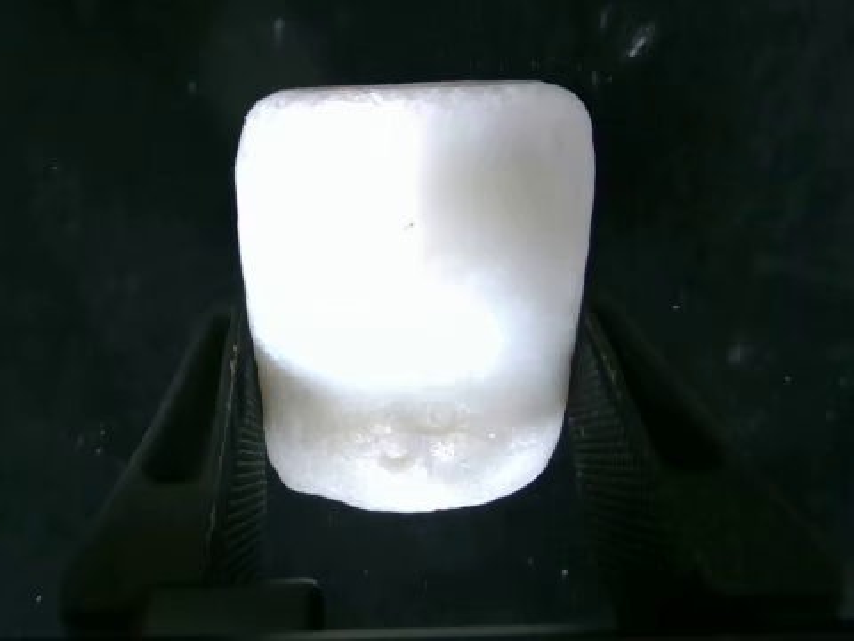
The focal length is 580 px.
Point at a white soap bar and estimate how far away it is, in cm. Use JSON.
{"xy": [415, 186], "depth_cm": 9.2}
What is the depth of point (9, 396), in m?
0.147
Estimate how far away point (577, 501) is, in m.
0.170
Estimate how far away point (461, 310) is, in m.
0.100
